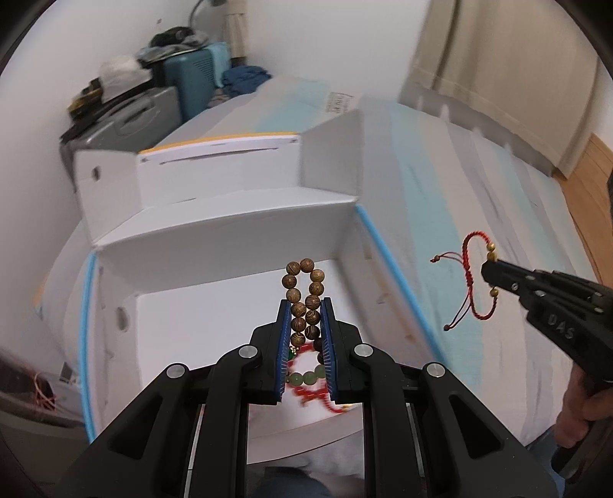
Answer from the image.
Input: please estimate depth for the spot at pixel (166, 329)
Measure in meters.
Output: Approx. 0.270 meters
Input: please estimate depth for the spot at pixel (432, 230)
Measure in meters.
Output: Approx. 0.456 meters
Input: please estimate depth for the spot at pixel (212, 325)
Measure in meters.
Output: Approx. 0.286 meters
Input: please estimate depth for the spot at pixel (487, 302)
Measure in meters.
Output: Approx. 0.349 meters
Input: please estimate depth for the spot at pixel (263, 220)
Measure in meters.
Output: Approx. 0.264 meters
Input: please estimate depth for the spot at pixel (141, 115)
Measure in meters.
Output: Approx. 0.533 meters
